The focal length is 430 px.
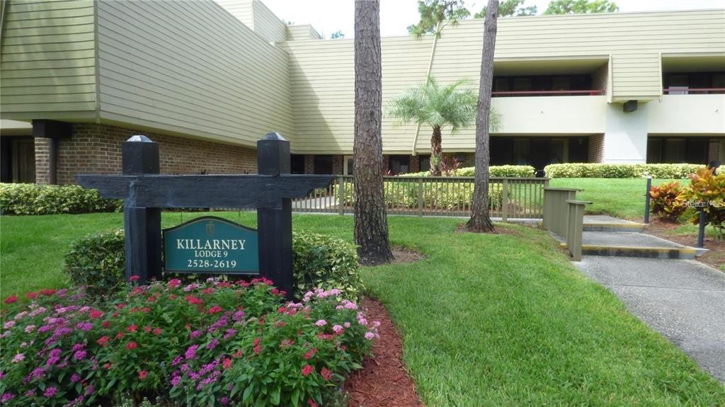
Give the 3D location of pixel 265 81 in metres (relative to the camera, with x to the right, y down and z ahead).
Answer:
(-3.84, -4.83, 17.02)

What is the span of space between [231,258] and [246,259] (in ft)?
0.38

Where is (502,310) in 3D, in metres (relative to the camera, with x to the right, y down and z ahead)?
(1.26, 0.96, 3.89)

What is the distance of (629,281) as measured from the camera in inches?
207

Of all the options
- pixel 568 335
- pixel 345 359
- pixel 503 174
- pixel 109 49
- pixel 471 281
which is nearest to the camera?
pixel 345 359

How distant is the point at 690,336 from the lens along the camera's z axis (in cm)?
357

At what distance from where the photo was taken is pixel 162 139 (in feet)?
41.4

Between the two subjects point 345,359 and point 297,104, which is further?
point 297,104

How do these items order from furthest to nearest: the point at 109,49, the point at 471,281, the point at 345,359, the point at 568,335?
the point at 109,49 > the point at 471,281 > the point at 568,335 > the point at 345,359

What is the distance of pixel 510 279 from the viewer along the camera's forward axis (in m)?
4.79

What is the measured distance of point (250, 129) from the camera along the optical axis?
52.5ft

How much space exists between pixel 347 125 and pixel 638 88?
37.7 feet

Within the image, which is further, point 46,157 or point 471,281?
point 46,157

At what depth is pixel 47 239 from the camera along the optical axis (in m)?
6.57

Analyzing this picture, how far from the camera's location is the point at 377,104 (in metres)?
5.48

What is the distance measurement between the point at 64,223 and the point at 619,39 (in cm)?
1947

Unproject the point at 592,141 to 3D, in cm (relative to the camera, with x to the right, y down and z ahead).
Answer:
(1019, -272, 1908)

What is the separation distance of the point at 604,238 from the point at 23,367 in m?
8.03

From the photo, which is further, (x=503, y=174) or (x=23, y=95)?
(x=503, y=174)

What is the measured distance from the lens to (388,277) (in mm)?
4867

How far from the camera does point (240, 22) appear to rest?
15281mm

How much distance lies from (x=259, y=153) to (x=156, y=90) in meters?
9.66

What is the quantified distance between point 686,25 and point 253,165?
1820 cm
